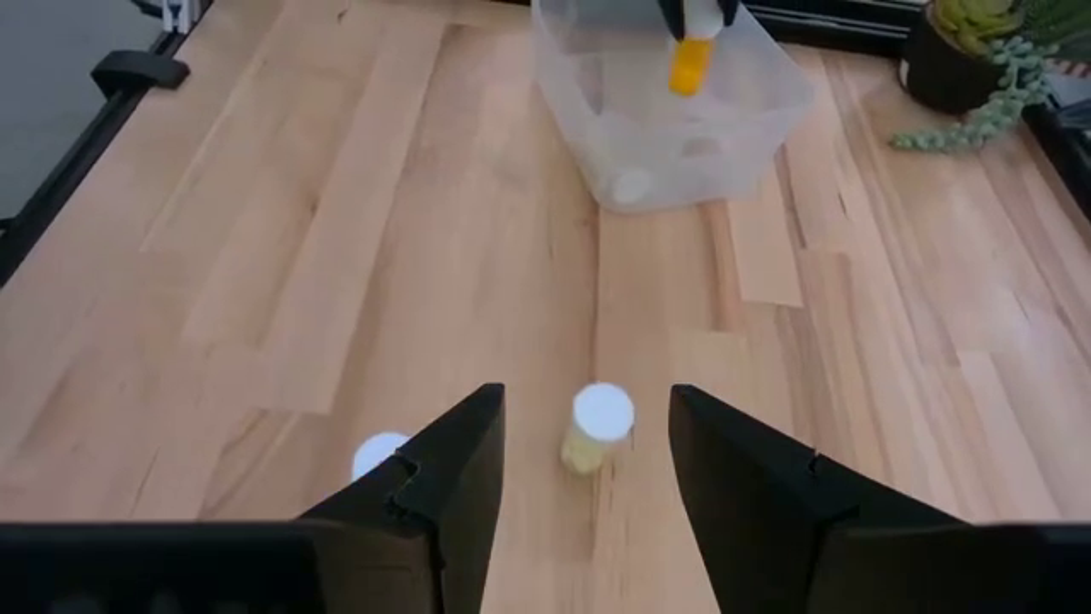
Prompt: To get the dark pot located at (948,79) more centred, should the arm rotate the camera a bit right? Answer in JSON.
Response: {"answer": "yes"}

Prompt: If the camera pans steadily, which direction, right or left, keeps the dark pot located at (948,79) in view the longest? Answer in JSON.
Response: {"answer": "right"}

